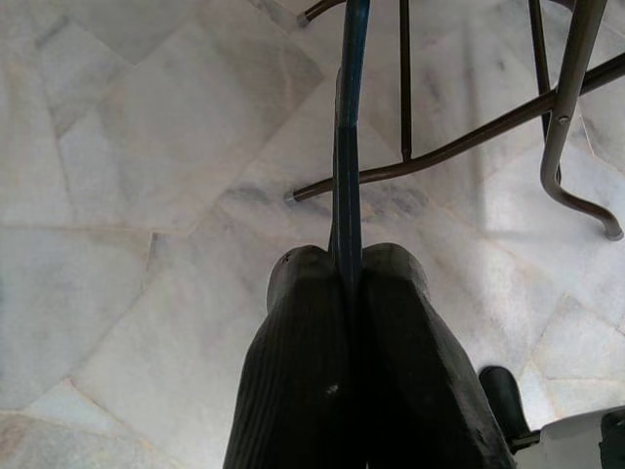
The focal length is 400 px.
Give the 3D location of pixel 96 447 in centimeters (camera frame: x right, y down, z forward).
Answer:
(-35.7, 34.4, 63.3)

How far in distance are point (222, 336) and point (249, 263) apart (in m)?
0.136

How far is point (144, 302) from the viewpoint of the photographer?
0.698 meters

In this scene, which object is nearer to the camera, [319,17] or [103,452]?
[103,452]

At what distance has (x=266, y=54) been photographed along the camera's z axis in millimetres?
841

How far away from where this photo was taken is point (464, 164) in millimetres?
778

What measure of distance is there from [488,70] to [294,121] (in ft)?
1.416

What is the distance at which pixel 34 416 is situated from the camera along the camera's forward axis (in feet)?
2.125

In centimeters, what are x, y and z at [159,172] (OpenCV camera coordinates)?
(-30.4, -11.9, 76.0)

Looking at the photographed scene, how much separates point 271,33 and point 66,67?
44.1cm

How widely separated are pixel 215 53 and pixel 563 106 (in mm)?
689

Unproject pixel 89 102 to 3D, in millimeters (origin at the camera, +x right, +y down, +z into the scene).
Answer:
(-469, -272, 807)

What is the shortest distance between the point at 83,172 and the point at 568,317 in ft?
3.123

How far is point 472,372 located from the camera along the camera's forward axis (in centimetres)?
6.2

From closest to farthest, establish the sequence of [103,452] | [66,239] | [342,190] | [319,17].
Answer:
[342,190], [103,452], [66,239], [319,17]

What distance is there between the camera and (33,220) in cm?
73.7

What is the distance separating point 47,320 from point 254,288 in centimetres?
36.8

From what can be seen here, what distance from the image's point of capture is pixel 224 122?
0.792 m

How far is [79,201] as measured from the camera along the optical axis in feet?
2.447

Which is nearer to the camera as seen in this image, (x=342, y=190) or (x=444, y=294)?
(x=342, y=190)

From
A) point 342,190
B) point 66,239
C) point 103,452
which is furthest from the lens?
point 66,239

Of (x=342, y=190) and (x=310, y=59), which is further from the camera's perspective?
(x=310, y=59)

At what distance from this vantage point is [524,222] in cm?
75.7
